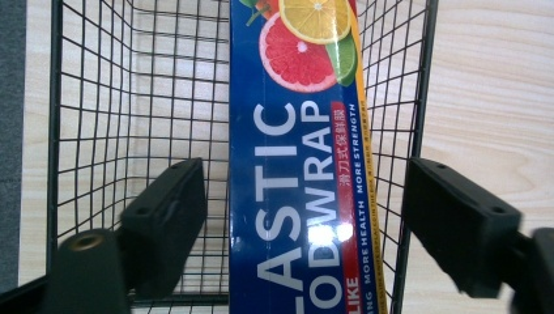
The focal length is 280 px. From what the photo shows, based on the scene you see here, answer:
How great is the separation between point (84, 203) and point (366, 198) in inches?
6.89

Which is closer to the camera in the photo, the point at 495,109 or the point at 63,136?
the point at 63,136

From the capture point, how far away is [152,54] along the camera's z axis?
6.96 inches

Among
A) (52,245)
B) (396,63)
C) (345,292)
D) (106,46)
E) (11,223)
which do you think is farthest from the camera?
(11,223)

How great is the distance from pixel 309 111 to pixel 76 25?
162mm

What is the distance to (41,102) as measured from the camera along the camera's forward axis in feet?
0.56

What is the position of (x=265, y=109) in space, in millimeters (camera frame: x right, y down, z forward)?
(-4, -16, 96)

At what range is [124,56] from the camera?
173mm

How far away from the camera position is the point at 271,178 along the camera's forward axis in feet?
0.30

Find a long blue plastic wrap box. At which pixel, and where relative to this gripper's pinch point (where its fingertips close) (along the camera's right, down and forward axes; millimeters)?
(297, 162), offset (-3, -6, -20)

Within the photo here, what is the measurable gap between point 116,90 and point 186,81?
0.137ft

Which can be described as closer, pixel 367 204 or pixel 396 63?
pixel 367 204

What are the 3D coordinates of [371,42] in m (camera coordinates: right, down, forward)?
(0.066, -0.080, 0.197)

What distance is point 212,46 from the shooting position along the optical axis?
18.3 centimetres

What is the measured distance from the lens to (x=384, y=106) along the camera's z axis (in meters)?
0.19

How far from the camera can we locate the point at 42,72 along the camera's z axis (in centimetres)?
16.9

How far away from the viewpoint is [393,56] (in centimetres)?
20.2

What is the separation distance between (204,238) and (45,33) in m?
0.16
